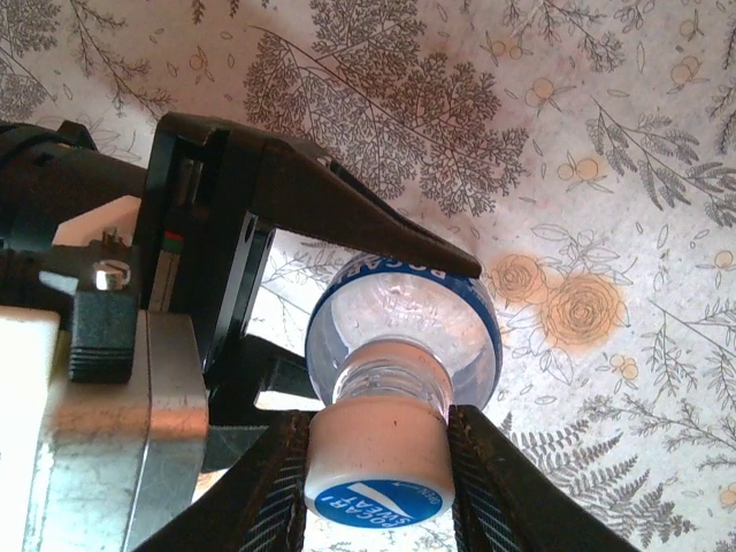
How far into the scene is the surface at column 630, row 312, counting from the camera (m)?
The camera is 0.248 metres from the surface at column 630, row 312.
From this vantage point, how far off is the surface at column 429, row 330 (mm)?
Somewhere near 126 millimetres.
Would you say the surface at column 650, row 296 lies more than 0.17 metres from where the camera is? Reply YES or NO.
YES
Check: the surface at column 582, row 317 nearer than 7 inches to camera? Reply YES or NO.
NO
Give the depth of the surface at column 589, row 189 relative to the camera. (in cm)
Somewhere near 23.5 centimetres.
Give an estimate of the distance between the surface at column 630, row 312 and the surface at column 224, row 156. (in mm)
231 millimetres
